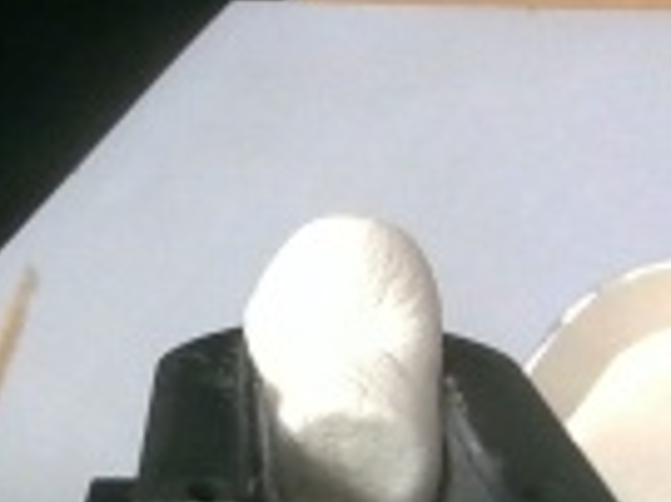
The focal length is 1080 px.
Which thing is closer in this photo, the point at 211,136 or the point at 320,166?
the point at 320,166

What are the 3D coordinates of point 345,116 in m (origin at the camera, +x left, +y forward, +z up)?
(-0.003, 0.447, 0.053)

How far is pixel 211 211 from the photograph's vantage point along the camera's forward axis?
0.447m

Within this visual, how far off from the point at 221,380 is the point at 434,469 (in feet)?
0.071

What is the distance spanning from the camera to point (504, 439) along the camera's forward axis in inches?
3.49

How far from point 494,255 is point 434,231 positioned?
0.029 m

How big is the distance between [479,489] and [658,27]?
329 mm

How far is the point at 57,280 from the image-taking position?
0.472 m

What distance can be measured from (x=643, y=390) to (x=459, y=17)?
222 millimetres

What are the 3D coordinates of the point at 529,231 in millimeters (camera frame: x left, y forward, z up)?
(-59, 343, 5)

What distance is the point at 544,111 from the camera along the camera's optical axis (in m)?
0.383

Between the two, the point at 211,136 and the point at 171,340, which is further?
the point at 211,136

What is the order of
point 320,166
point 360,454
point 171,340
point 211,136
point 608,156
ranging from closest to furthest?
point 360,454 → point 608,156 → point 171,340 → point 320,166 → point 211,136

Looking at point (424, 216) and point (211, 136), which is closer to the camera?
point (424, 216)

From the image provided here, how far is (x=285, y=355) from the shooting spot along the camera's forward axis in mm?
101

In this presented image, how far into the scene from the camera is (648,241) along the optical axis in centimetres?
31.6

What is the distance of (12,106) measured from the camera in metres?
1.089

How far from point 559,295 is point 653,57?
0.103 meters

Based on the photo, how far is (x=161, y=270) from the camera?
434 millimetres

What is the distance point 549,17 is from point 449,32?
0.044 m

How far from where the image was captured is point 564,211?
13.50 inches

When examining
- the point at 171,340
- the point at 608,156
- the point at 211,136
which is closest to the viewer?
the point at 608,156

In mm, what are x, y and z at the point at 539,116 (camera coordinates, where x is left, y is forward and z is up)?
(-68, 384, 44)
